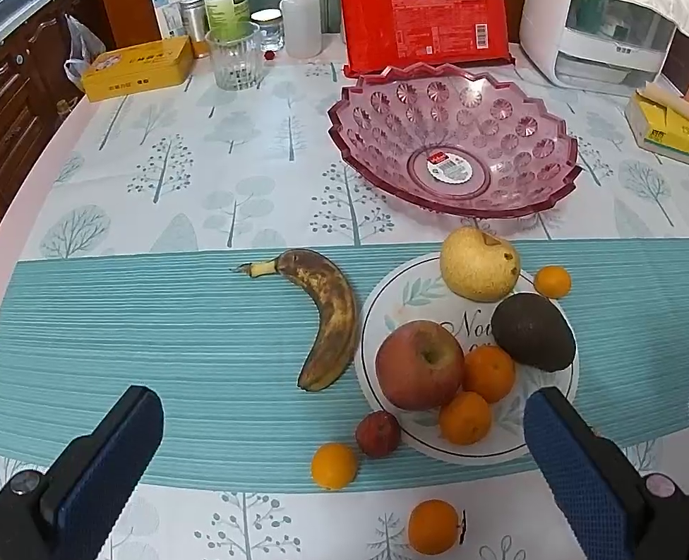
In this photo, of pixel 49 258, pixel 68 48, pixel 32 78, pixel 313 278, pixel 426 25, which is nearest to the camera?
pixel 313 278

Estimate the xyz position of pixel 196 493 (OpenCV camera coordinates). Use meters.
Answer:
(-0.112, 0.163, 0.289)

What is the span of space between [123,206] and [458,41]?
537 millimetres

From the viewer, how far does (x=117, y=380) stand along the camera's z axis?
34.0 cm

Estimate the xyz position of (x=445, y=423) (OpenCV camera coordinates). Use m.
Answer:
(0.074, 0.105, 0.300)

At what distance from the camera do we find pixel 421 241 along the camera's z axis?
1.403 ft

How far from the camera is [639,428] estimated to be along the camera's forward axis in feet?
1.013

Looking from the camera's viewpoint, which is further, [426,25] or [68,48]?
[68,48]

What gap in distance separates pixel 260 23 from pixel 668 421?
2.587 feet

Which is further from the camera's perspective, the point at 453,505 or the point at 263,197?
the point at 263,197

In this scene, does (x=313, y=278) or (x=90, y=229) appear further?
(x=90, y=229)

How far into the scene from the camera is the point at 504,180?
46.7cm

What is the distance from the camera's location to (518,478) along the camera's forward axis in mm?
295

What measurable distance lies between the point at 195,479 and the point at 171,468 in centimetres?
2.2

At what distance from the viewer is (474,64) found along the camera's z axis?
645 millimetres

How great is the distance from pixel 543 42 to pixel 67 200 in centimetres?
75.6

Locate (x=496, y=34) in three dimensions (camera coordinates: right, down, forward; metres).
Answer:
(0.250, -0.398, 0.595)

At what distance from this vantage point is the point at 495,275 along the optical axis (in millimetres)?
344

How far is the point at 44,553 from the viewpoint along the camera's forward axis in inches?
1.88

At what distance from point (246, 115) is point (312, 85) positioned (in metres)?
0.116

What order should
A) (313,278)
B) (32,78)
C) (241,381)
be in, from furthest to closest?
(32,78) > (313,278) > (241,381)

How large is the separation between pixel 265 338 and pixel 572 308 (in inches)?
11.48

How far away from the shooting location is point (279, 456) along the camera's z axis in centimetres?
31.0
